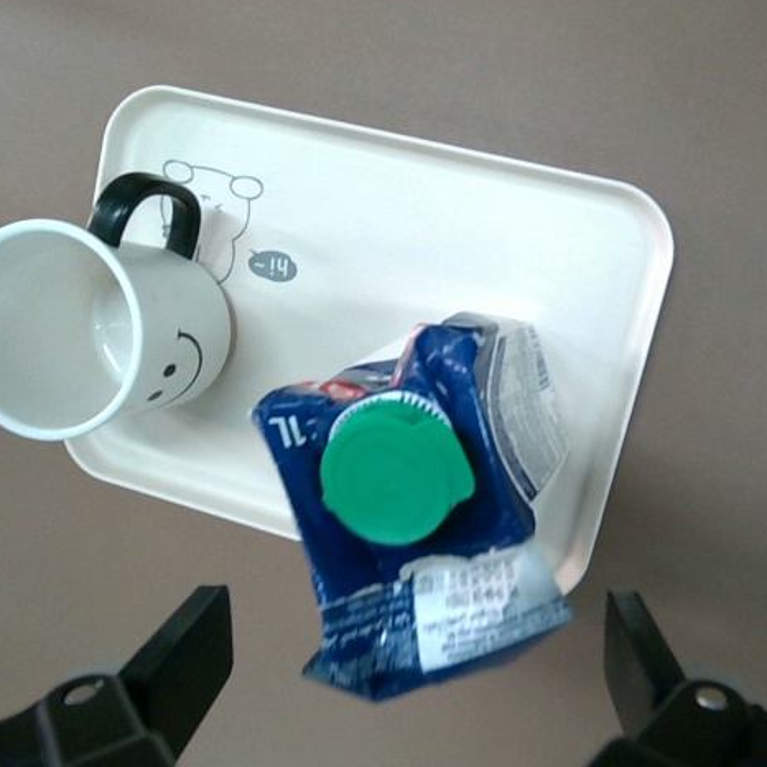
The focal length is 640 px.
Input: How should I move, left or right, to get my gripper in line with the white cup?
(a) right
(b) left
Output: (b)
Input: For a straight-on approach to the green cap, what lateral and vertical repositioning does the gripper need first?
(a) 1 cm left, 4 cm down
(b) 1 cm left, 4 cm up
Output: (b)
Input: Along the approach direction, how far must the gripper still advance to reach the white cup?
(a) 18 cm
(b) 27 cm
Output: (a)
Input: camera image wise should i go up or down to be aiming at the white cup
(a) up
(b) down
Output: (a)
